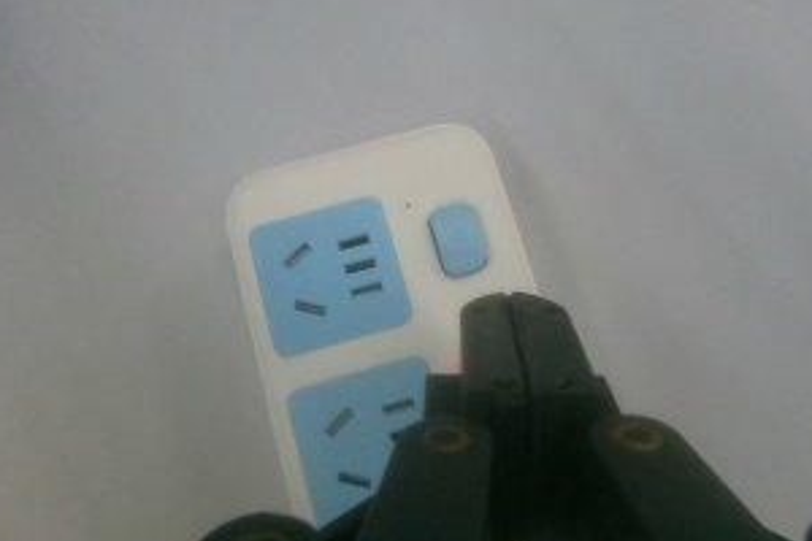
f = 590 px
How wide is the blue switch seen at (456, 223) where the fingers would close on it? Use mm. 12 millimetres
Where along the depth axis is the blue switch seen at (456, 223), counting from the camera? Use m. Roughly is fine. 0.15 metres
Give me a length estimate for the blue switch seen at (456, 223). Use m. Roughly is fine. 0.02 metres
